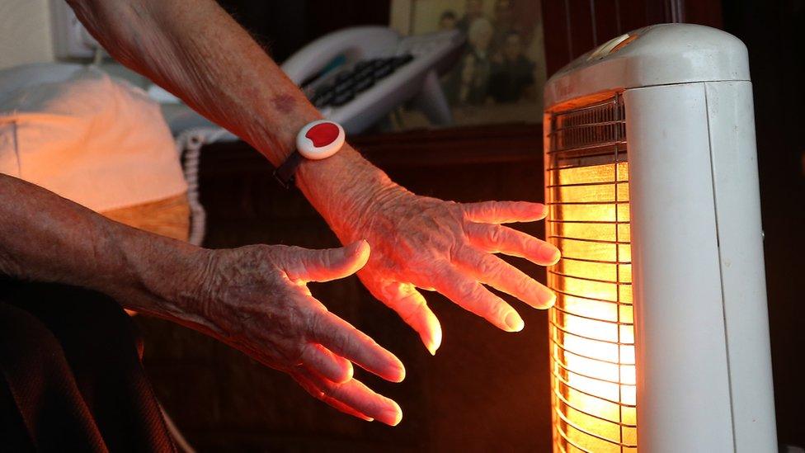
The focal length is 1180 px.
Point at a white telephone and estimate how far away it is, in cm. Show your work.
Location: (374, 74)
Edges: (290, 77), (449, 68)
Size in the image = √((449 - 290)² + (77 - 68)²) = 159 px
True size ≈ 17.5 cm
Depth = focal length · true size / size in the image = 1180 · 17.5 / 159 = 129.9 cm
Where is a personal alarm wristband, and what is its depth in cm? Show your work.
Location: (311, 148)
Edges: (276, 179), (338, 124)
Size in the image = √((338 - 276)² + (179 - 124)²) = 83 px
True size ≈ 6.7 cm
Depth = focal length · true size / size in the image = 1180 · 6.7 / 83 = 95.3 cm
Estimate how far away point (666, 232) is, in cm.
72.6
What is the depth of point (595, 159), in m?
0.786
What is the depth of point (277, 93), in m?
0.983
